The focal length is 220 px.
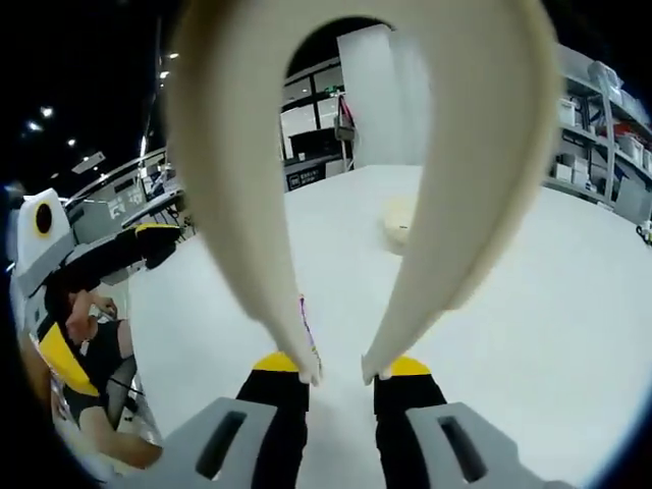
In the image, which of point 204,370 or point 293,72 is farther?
point 293,72

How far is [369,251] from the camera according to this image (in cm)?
29.4

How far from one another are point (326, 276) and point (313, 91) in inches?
155.23

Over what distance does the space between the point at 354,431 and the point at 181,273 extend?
366 millimetres

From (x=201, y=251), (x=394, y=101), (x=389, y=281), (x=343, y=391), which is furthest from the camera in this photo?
(x=394, y=101)

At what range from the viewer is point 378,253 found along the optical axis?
286mm

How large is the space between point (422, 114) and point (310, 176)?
157.3 centimetres

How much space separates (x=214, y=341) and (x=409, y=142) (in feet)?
9.144

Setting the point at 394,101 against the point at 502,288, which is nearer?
the point at 502,288

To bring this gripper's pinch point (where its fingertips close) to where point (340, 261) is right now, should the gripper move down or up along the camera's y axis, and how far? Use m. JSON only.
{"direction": "up", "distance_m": 0.047}

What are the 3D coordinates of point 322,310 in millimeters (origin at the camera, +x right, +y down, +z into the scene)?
(-16, 54, 205)

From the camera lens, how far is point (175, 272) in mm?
317

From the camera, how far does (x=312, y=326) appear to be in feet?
0.615

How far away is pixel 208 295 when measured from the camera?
0.245 meters

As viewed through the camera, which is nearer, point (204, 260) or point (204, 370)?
point (204, 370)

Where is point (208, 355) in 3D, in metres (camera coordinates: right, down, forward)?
(-0.123, 0.095, 0.161)

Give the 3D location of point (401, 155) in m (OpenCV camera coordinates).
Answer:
(0.769, -1.214, 2.334)

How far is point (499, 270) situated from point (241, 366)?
0.976 feet

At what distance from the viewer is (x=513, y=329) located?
0.452 ft

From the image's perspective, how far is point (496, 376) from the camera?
0.355 ft

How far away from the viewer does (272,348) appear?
0.552 feet

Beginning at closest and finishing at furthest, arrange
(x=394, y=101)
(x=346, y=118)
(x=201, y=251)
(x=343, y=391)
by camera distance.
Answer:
(x=343, y=391), (x=201, y=251), (x=394, y=101), (x=346, y=118)

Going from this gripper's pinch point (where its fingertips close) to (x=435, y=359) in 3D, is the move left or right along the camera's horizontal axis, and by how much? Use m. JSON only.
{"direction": "right", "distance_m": 0.062}

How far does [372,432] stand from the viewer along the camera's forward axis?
9.8cm

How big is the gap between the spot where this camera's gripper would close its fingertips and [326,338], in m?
0.053

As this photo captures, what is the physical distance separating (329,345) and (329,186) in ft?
2.065

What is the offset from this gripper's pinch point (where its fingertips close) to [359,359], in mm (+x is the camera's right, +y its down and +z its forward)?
(5, 25, 24)
